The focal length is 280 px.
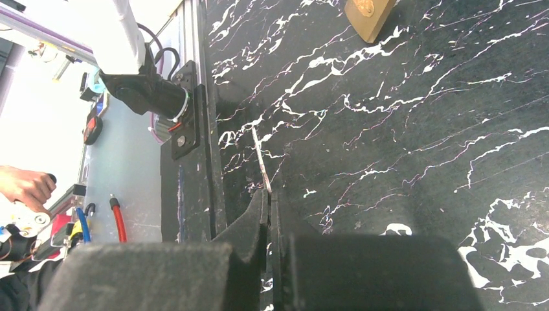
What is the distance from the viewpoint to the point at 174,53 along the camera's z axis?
0.589 m

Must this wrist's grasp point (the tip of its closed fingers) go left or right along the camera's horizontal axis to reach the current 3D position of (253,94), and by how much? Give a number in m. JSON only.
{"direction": "left", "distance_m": 0.029}

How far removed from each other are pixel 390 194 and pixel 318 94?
0.467 ft

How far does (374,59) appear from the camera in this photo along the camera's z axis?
292 mm

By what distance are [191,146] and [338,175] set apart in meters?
0.273

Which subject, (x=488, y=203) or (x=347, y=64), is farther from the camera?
(x=347, y=64)

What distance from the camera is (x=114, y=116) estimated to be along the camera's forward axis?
0.763 m

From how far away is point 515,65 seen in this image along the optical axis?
8.34 inches

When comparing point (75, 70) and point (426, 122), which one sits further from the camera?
point (75, 70)

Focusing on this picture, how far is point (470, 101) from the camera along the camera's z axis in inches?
8.83

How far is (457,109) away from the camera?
229 millimetres

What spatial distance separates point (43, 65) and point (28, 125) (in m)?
0.675

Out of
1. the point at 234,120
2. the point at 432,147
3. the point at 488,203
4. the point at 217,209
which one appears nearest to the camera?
the point at 488,203

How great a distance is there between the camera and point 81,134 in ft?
3.064

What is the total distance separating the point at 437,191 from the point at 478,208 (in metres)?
0.029

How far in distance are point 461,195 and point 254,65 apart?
12.60 inches

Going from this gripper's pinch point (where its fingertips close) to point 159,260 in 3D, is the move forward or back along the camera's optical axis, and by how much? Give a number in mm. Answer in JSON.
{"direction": "back", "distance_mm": 117}

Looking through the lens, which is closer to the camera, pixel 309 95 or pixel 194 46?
pixel 309 95

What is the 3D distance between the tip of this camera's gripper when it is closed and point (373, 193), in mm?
141

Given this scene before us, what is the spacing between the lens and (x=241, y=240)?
0.080 metres

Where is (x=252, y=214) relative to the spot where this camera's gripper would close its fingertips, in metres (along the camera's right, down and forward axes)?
(-0.006, 0.002, -0.045)

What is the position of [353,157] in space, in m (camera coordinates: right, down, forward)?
(0.078, -0.001, 0.278)

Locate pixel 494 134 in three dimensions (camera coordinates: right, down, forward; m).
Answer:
(0.165, -0.018, 0.209)

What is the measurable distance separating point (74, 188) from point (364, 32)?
0.808 meters

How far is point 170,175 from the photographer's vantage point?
49.0 cm

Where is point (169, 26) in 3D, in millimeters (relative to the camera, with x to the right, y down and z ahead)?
(-257, -322, 683)

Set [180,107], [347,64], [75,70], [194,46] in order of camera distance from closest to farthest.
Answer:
[347,64]
[180,107]
[194,46]
[75,70]
